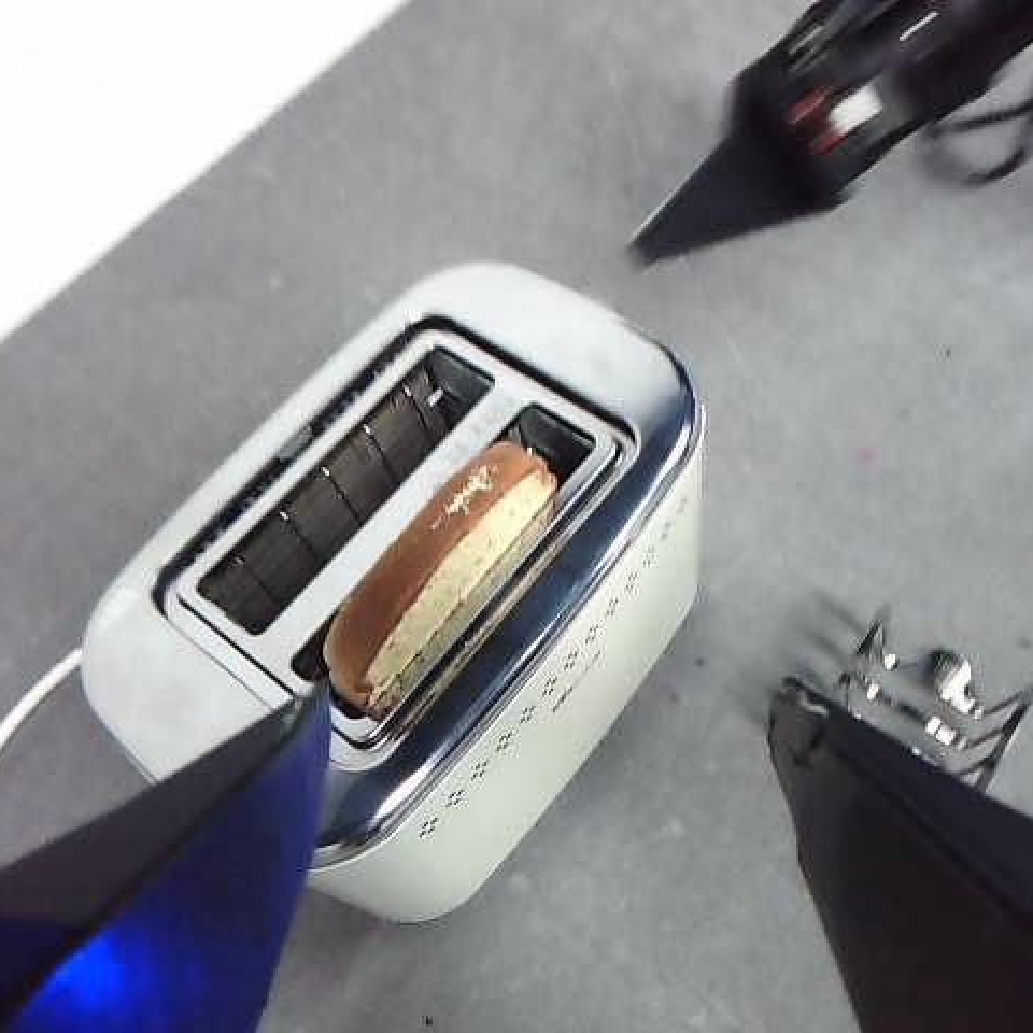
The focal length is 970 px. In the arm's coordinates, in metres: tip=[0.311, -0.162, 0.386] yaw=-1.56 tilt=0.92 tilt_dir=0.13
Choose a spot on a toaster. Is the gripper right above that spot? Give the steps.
Toaster: at (560, 648)
Where the gripper would land: (686, 998)
Gap right in the image ≈ -0.030 m
Gap up in the image ≈ 0.098 m
Image right, in the arm's axes = (cos(yaw), sin(yaw)) = (cos(-1.56), sin(-1.56)) = (0.011, -1.000)
Image up, in the arm's axes = (-sin(yaw), cos(yaw)) = (1.000, 0.011)
Move = gap right * image right + gap up * image up = -0.030 * (0.011, -1.000) + 0.098 * (1.000, 0.011) = (0.098, 0.031) m
Goal = tip + move = (0.311, -0.162) + (0.098, 0.031) = (0.409, -0.131) m
Distance to move = sqrt(0.098^2 + 0.031^2) = 0.103 m
Lined up (within 0.02 m)? 0.103 >= 0.02, so no
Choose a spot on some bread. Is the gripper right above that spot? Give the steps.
Bread: at (444, 575)
Where the gripper would land: (686, 998)
Gap right in the image ≈ -0.060 m
Gap up in the image ≈ 0.104 m
Image right, in the arm's axes = (cos(yaw), sin(yaw)) = (cos(-1.56), sin(-1.56)) = (0.011, -1.000)
Image up, in the arm's axes = (-sin(yaw), cos(yaw)) = (1.000, 0.011)
Move = gap right * image right + gap up * image up = -0.060 * (0.011, -1.000) + 0.104 * (1.000, 0.011) = (0.103, 0.061) m
Goal = tip + move = (0.311, -0.162) + (0.103, 0.061) = (0.414, -0.101) m
Distance to move = sqrt(0.103^2 + 0.061^2) = 0.120 m
Lined up (within 0.02 m)? 0.120 >= 0.02, so no
